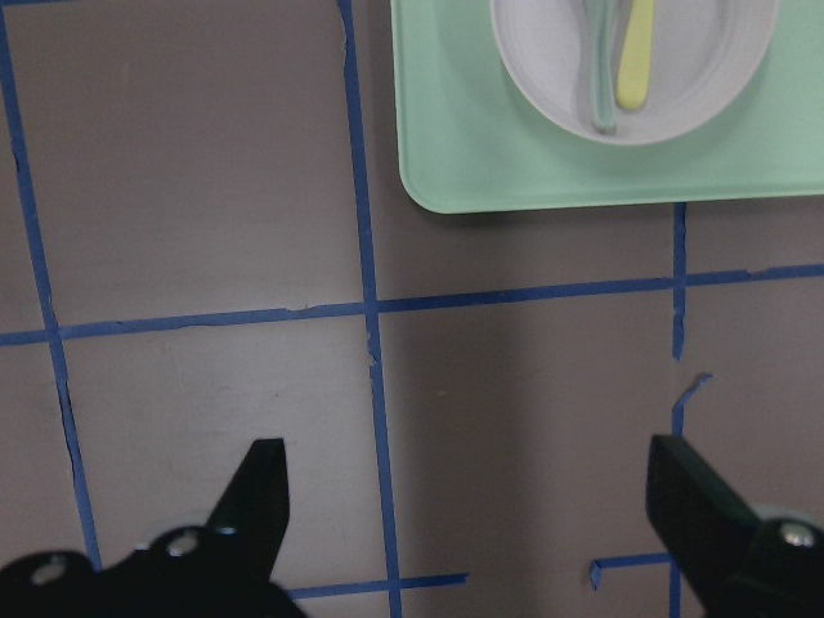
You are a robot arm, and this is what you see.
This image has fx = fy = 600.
How far off is the plate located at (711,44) from the hand's fingertips (cm)? 40.8
